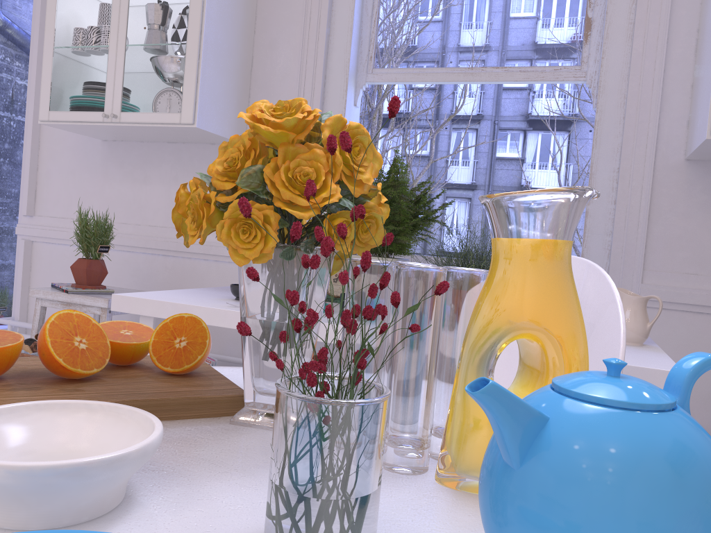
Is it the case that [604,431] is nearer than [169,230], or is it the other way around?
[604,431]

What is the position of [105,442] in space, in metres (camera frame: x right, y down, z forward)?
(-0.20, 0.14, 0.49)

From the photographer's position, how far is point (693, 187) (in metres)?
2.20

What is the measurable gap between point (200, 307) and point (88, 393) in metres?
1.09

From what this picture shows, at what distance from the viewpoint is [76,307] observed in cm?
243

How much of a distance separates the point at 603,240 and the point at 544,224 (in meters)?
1.99

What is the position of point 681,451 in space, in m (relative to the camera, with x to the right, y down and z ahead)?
(0.16, 0.09, 0.31)

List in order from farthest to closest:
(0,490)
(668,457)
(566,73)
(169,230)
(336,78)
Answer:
(169,230), (336,78), (566,73), (0,490), (668,457)

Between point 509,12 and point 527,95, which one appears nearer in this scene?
point 509,12

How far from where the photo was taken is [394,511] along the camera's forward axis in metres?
0.47

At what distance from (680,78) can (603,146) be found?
338 millimetres

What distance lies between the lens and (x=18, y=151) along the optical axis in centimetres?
408

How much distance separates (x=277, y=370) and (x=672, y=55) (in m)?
2.18

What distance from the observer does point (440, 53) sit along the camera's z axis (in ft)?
8.71

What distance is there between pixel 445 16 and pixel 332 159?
2.33 meters

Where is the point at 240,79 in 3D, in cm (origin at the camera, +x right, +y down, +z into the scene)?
(-51, -83, 272)

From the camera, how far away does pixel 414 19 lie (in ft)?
8.84

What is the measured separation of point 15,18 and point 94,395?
4267 millimetres

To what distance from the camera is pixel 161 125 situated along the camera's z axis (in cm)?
250

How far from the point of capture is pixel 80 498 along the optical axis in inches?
15.6

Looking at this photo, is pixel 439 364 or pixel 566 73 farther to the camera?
pixel 566 73

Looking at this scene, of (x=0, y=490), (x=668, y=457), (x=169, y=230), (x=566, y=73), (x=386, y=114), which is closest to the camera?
(x=668, y=457)

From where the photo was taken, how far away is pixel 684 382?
37cm
